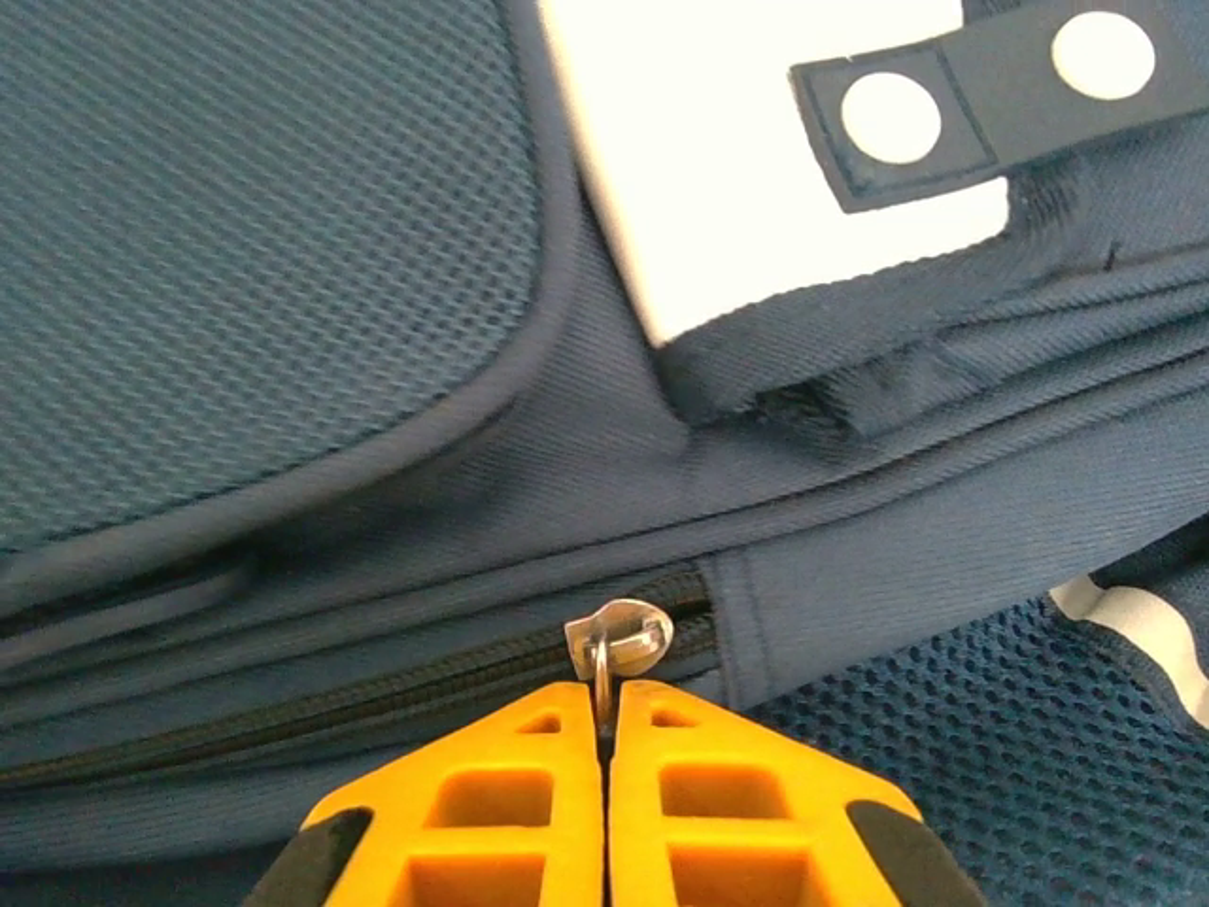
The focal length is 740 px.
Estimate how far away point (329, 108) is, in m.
0.079
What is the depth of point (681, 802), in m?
0.073
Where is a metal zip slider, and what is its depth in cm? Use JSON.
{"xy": [618, 641], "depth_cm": 9.1}
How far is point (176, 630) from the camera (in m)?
0.085
